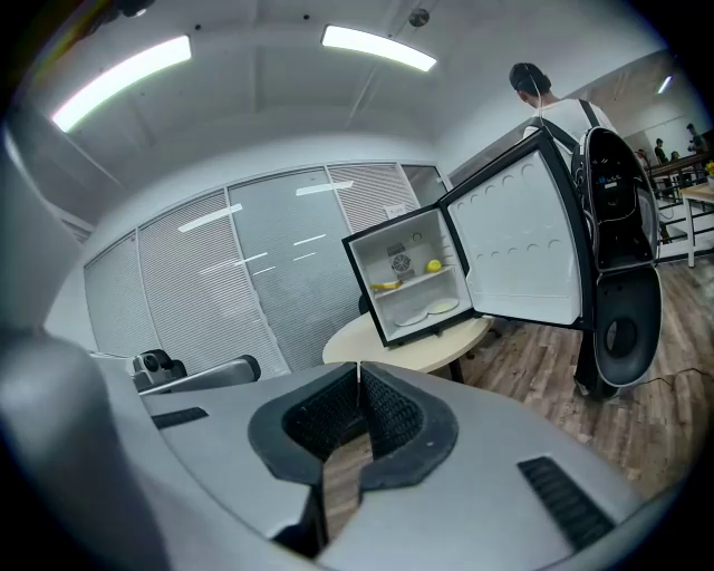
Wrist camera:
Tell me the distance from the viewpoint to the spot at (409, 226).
71.5 centimetres
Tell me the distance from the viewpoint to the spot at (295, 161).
161.7 centimetres
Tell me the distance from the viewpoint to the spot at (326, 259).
163.2 centimetres
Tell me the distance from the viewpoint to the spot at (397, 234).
79.5 centimetres
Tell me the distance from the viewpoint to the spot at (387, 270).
83.0 centimetres
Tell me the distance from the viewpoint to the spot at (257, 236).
143.3 centimetres
